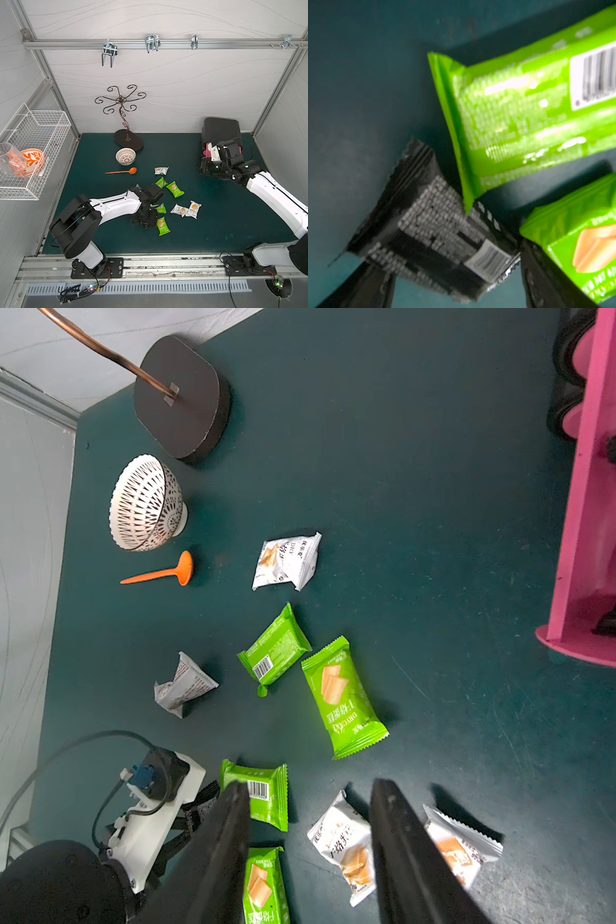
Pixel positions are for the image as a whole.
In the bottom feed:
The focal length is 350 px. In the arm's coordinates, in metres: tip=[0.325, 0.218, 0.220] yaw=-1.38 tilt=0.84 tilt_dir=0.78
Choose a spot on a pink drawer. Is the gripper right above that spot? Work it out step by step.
Pink drawer: pixel (592, 468)
Spot straight below the gripper: (443, 728)
Error right in the image ≈ 0.088 m
Error up in the image ≈ 0.110 m
Image right, in the arm's axes = (cos(yaw), sin(yaw)) = (cos(-1.38), sin(-1.38)) = (0.190, -0.982)
Image up, in the arm's axes = (-sin(yaw), cos(yaw)) = (0.982, 0.190)
Move = error right * image right + error up * image up = 0.088 * (0.190, -0.982) + 0.110 * (0.982, 0.190) = (0.125, -0.066) m
Goal = tip + move = (0.325, 0.218) + (0.125, -0.066) = (0.450, 0.152) m
Length of the move = sqrt(0.125^2 + (-0.066)^2) = 0.141 m
Lined up (within 0.02 m)? 0.141 >= 0.02, so no
